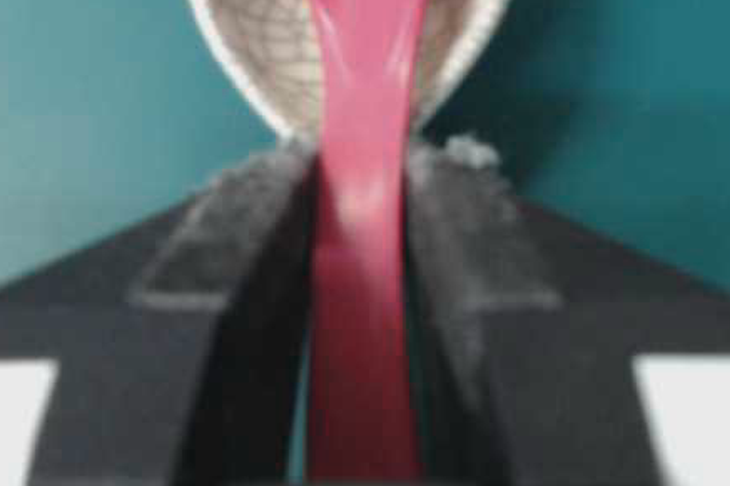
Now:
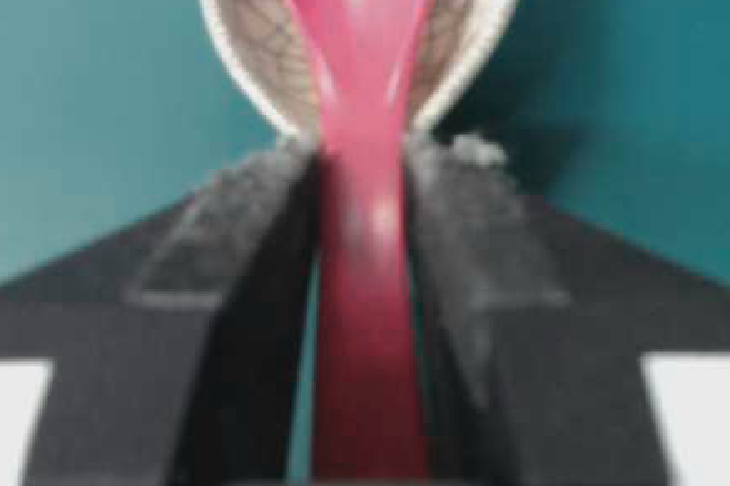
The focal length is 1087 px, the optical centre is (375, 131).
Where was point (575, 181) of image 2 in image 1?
[563, 164]
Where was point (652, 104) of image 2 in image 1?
[645, 83]
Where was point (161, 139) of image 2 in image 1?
[135, 98]
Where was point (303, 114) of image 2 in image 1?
[288, 91]
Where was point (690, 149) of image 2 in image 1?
[682, 135]
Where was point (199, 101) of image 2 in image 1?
[175, 56]
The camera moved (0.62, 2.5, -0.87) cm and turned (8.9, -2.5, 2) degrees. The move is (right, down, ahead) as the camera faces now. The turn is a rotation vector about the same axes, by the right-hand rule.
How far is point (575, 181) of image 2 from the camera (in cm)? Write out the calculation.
Same point in image 1: (563, 164)
Lens distortion: small
With the camera's turn undone = (563, 164) rotated by (-8.9, 2.5, -2) degrees = (620, 329)
Shift in y = 329 - 181 = 148 px
Pixels from centre = 329 - 131 = 198 px
Depth = (focal length × move down - pixels from centre × move ahead) / shift = (1087 × 2.5 - 198 × (-0.87)) / 148 = (2717.5 - (-172.26)) / 148 = 2889.76 / 148 = 19.5 cm
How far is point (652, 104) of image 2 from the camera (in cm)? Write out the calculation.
Same point in image 1: (645, 83)
Lens distortion: small
With the camera's turn undone = (645, 83) rotated by (-8.9, 2.5, -2) degrees = (698, 242)
Shift in y = 242 - 104 = 138 px
Pixels from centre = 242 - 131 = 111 px
Depth = (focal length × move down - pixels from centre × move ahead) / shift = (1087 × 2.5 - 111 × (-0.87)) / 138 = (2717.5 - (-96.57)) / 138 = 2814.07 / 138 = 20.4 cm
